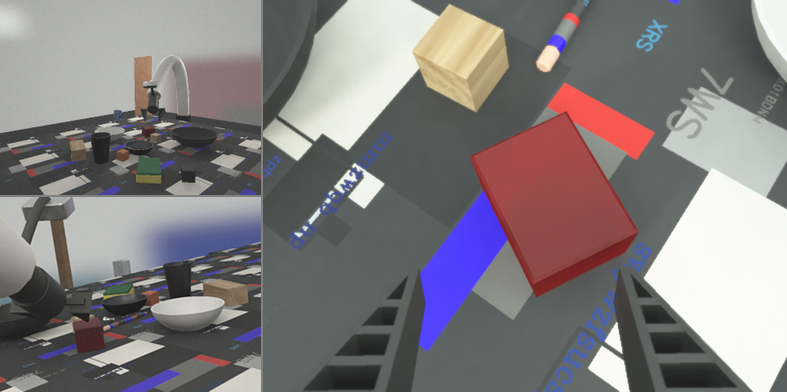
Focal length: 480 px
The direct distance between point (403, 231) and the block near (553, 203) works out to 3.2 in.
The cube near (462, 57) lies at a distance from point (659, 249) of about 5.0 in.
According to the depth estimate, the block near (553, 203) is 7.3 in from the camera.
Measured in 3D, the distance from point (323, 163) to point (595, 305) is 5.9 in.
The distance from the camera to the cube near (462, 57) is 8.7 in.
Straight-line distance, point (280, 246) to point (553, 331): 5.3 in.
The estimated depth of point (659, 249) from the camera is 8.5 in.
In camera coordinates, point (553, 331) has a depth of 8.2 in.
